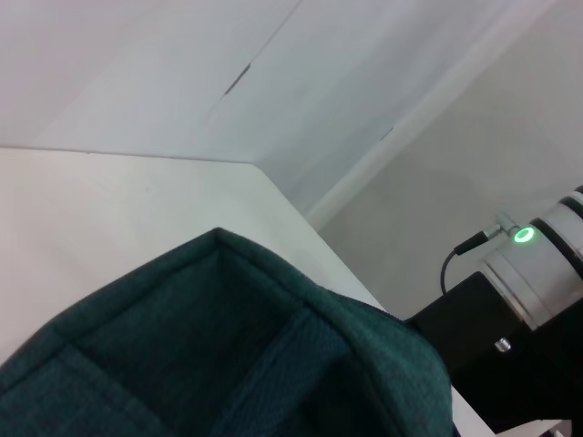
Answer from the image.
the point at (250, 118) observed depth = 28.9 inches
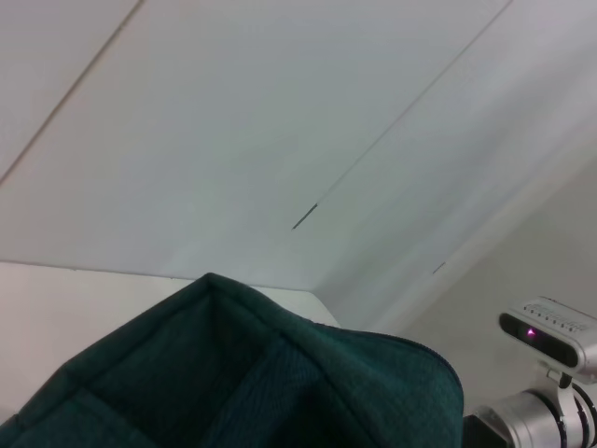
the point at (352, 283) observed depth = 41.1 inches
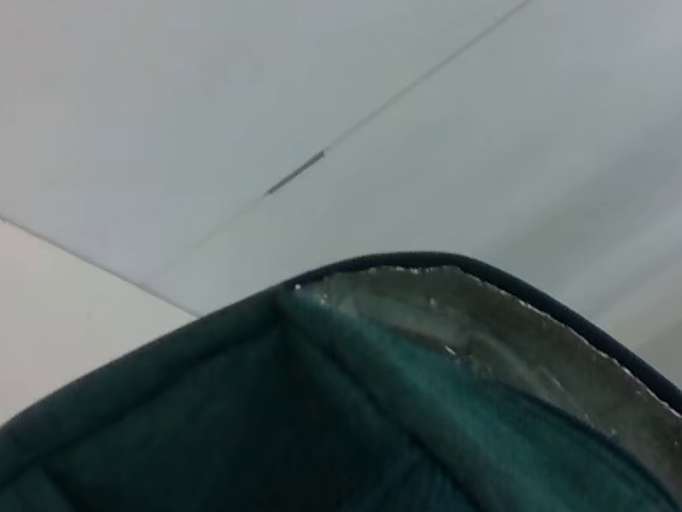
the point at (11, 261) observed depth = 21.3 inches
